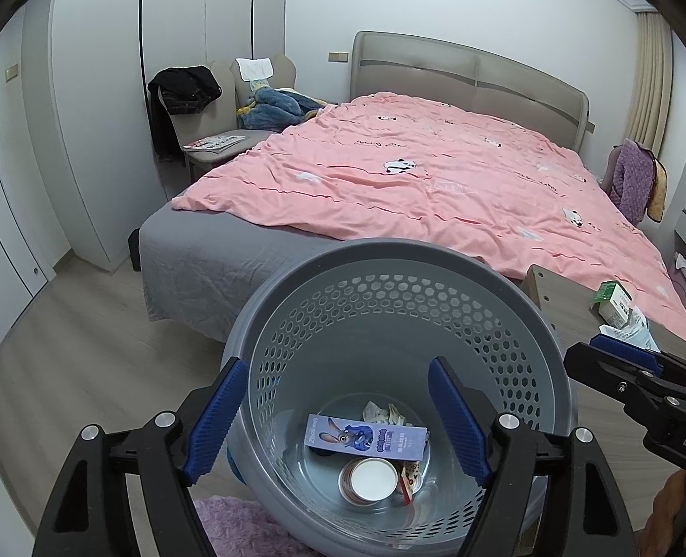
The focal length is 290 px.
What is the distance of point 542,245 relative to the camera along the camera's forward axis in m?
0.519

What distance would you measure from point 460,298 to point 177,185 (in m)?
1.647

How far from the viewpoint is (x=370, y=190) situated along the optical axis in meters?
0.633

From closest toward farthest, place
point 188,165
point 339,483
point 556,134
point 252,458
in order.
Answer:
point 252,458, point 339,483, point 188,165, point 556,134

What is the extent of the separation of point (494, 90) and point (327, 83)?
1370mm

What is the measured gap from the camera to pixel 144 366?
0.802m

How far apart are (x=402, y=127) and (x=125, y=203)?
1.387m

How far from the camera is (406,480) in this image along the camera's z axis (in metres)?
0.274

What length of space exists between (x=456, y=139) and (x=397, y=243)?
108.6 centimetres

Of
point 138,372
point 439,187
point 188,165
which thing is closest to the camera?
point 439,187

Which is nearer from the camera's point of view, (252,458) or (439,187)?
(252,458)

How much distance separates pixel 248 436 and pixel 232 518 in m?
0.237

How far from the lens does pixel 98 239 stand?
1006 millimetres

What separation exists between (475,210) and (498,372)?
0.434 meters

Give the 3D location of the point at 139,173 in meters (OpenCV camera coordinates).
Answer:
(-1.047, -0.564, 1.131)

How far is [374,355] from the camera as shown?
1.126 feet

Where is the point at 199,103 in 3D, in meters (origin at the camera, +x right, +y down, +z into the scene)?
(-0.694, -0.873, 1.078)

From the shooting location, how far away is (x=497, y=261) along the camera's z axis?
0.472m

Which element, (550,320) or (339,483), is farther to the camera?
(339,483)

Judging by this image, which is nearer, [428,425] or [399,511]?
[399,511]

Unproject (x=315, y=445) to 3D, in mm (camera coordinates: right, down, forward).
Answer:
(-34, 206, 309)

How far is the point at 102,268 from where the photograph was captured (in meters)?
1.150

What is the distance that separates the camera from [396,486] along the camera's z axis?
25.1 centimetres
